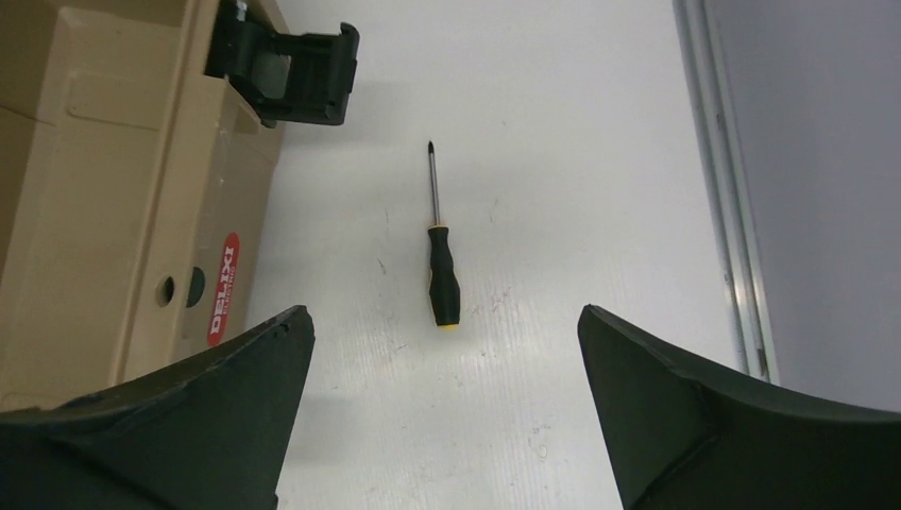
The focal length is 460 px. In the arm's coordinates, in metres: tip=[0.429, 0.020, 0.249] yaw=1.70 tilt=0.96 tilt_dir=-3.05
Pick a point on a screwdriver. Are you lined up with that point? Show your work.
Screwdriver: at (442, 286)
Where the gripper would land, going straight down: (437, 301)
Offset right in the picture ~ 0.004 m
Offset up in the picture ~ 0.013 m
Picture right, in the arm's axes = (cos(yaw), sin(yaw)) = (cos(1.70), sin(1.70)) = (-0.129, 0.992)
Picture up, in the arm's axes = (-sin(yaw), cos(yaw)) = (-0.992, -0.129)
Move = offset right * picture right + offset up * picture up = 0.004 * (-0.129, 0.992) + 0.013 * (-0.992, -0.129) = (-0.013, 0.002) m
Target = tip + move = (0.429, 0.020) + (-0.013, 0.002) = (0.416, 0.022) m
Length of the move = sqrt((-0.013)**2 + 0.002**2) = 0.013 m
Lined up (within 0.02 m)? 0.013 < 0.02, so yes
